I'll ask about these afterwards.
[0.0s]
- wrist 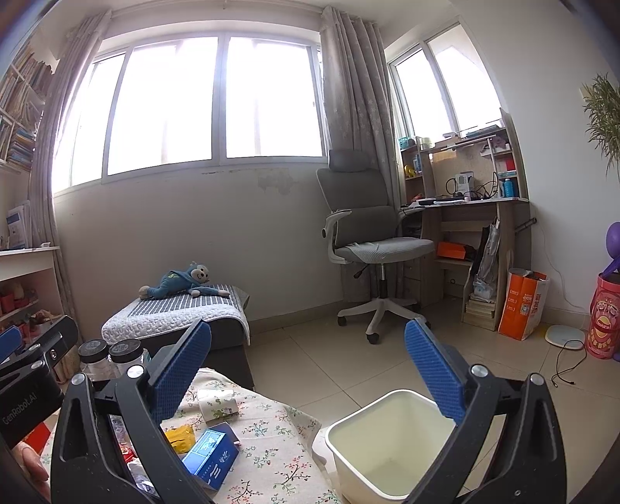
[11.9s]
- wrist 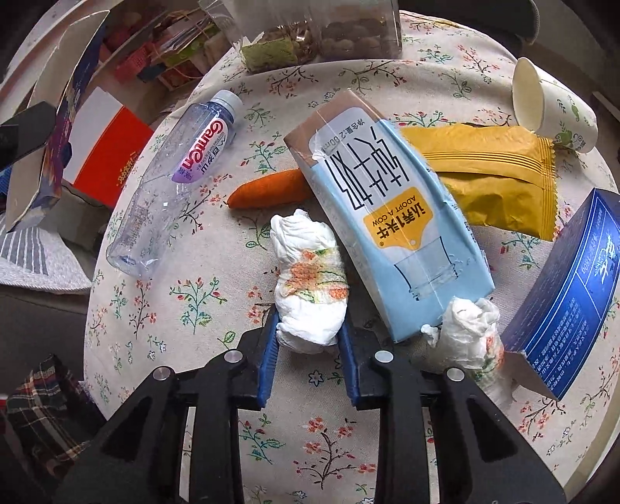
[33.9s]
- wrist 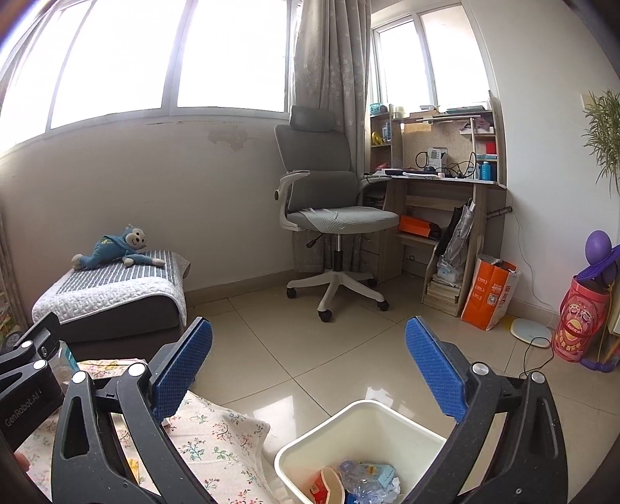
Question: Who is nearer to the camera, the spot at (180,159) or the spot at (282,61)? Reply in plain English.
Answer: It's the spot at (180,159).

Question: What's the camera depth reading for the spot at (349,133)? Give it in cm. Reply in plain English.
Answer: I'd estimate 139.4 cm.

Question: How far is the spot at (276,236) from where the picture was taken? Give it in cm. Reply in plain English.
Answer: It's 146.7 cm away.

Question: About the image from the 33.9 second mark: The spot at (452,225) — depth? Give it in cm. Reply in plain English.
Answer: Roughly 103.5 cm.

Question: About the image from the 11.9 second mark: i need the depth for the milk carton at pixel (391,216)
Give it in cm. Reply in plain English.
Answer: Roughly 9.5 cm from the viewpoint.

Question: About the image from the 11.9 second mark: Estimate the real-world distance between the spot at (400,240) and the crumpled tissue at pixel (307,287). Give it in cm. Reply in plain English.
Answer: Around 4.5 cm.

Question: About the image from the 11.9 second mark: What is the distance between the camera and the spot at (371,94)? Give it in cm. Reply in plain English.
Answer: Estimated at 17.0 cm.

